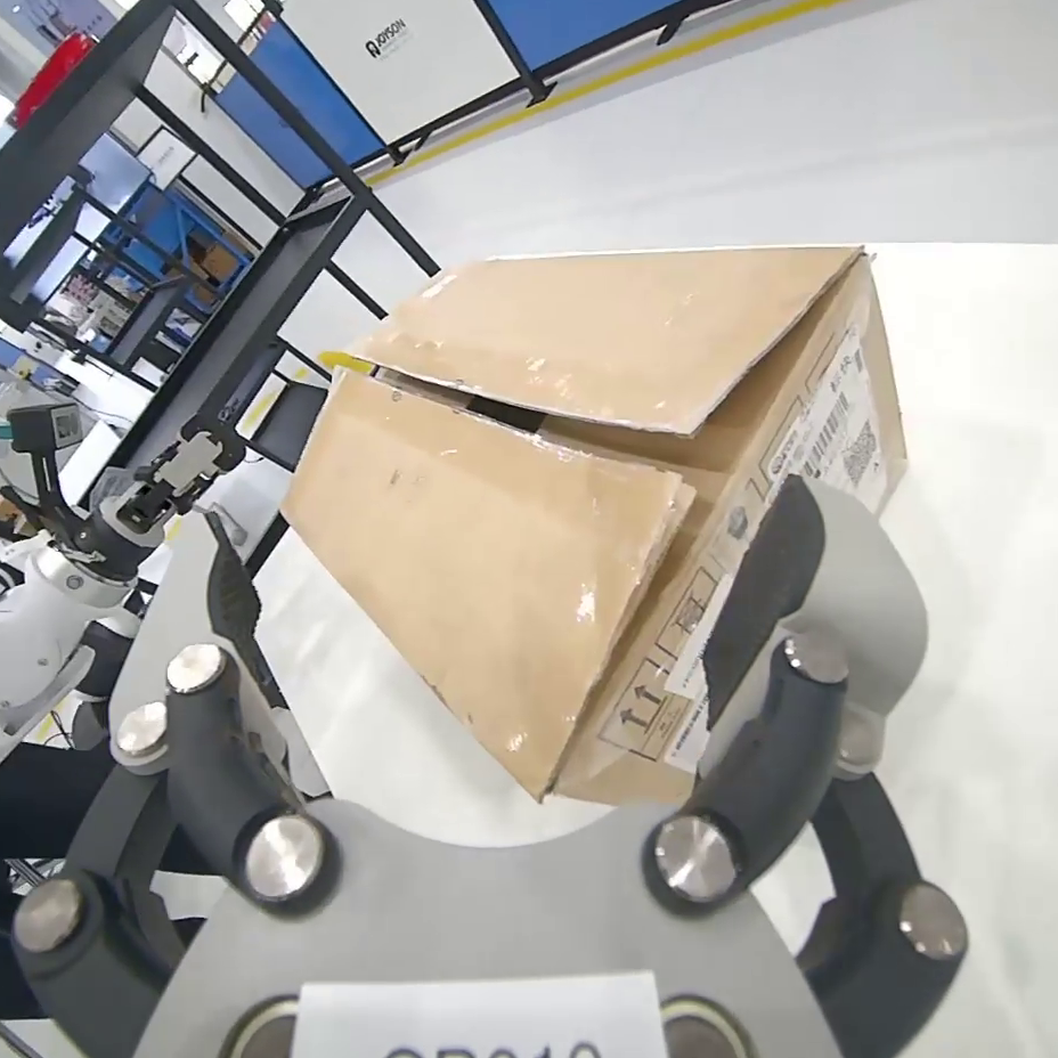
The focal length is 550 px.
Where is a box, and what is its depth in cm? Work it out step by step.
Location: (560, 460)
Edge pixels: (437, 693), (735, 250)
Span in the image = √((735 − 437)² + (693 − 250)²) = 534 px
True span ≈ 23.7 cm
Depth = focal length × true span / span in the image = 550 × 23.7 / 534 = 24.4 cm
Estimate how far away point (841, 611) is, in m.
0.077
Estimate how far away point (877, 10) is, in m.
1.557
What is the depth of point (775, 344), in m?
0.214
